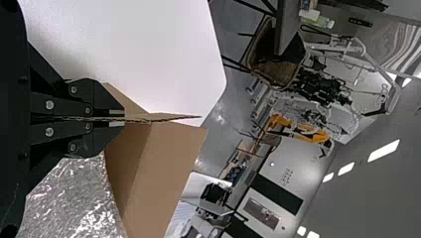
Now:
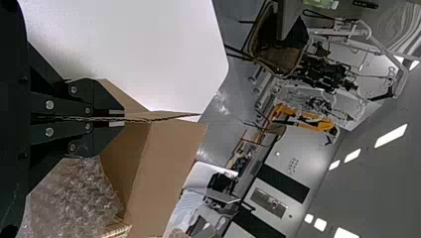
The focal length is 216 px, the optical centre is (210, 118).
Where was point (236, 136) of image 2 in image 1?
[232, 145]
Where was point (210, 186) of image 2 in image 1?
[203, 197]
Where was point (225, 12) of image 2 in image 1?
[225, 24]
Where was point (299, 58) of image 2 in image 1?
[296, 71]
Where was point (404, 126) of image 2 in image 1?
[396, 142]
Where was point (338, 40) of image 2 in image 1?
[333, 55]
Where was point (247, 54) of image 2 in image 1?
[245, 66]
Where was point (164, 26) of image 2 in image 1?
[166, 44]
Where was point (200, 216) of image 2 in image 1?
[192, 227]
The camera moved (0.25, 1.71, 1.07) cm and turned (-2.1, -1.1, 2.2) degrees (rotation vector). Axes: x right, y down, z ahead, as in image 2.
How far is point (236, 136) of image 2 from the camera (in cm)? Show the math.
Same point in image 1: (232, 145)
Lens distortion: small
Corrected for the turn = (232, 145) rotated by (2.1, 1.1, -2.2) degrees = (237, 136)
Parallax in x = 237 - 236 = 1 px, too small to triangulate
Estimated depth ~ 427.5 cm
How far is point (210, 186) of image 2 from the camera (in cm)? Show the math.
Same point in image 1: (203, 197)
Lens distortion: small
Corrected for the turn = (203, 197) rotated by (2.1, 1.1, -2.2) degrees = (210, 188)
Parallax in y = 188 - 186 = 2 px, too small to triangulate
Estimated depth ~ 148.0 cm
